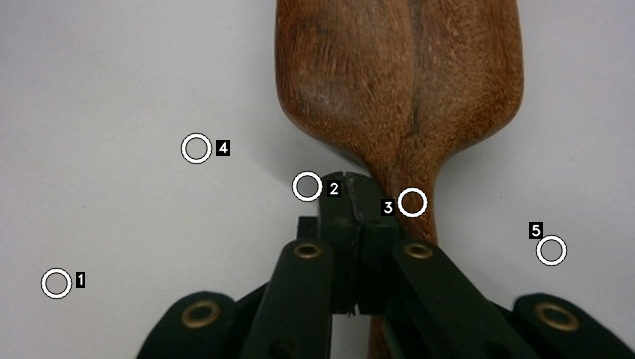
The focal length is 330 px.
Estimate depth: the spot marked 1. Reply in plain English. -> The spot marked 1 sits about 12.0 centimetres away.
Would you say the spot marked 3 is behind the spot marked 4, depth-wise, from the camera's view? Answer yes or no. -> No
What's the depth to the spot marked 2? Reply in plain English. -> About 12.8 centimetres from the camera.
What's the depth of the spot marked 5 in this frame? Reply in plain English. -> 11.3 centimetres from the camera.
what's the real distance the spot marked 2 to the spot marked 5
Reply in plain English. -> Looks like 9.0 centimetres.
